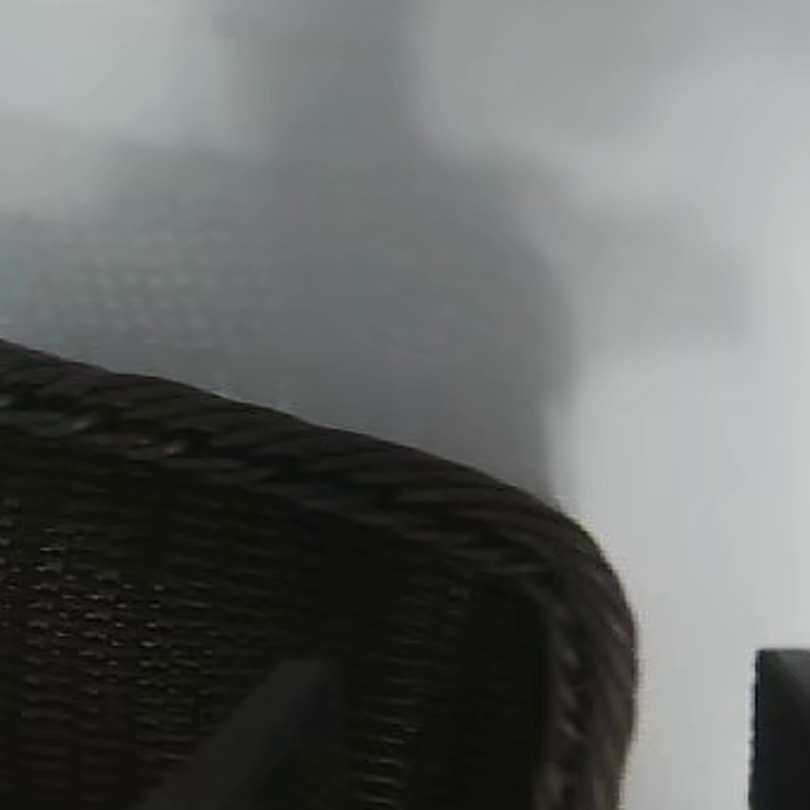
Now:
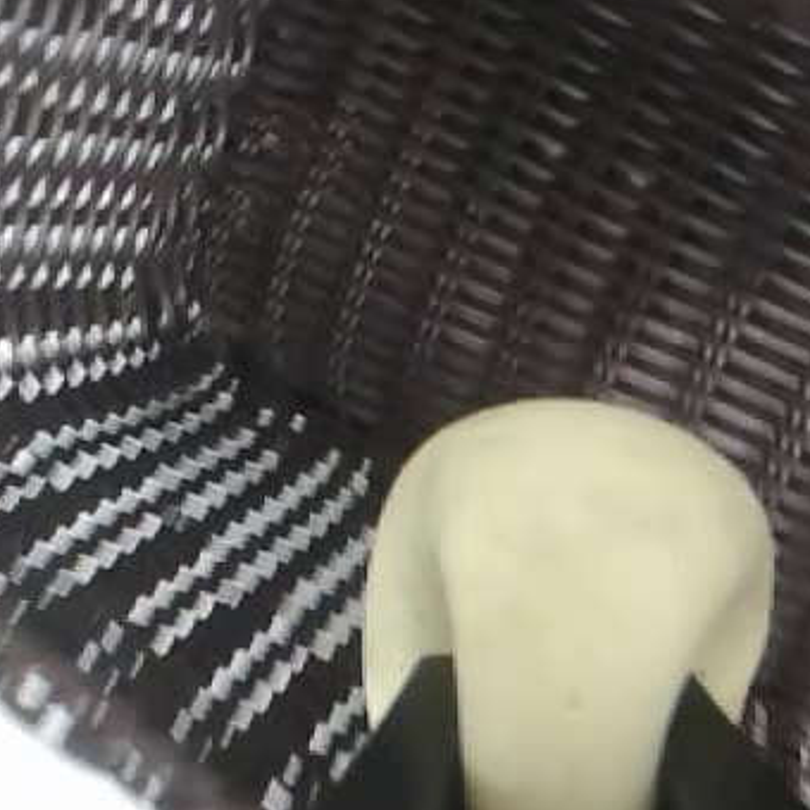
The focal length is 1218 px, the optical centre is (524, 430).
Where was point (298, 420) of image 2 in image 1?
out of view
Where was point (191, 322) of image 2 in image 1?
out of view
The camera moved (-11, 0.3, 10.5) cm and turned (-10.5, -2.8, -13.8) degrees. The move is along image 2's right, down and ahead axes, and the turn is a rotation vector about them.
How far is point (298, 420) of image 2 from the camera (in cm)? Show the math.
Same point in image 1: out of view, so can't triangulate
Estimated depth: about 26.5 cm
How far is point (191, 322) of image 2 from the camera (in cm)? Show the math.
Same point in image 1: out of view, so can't triangulate
Estimated depth: about 27.1 cm
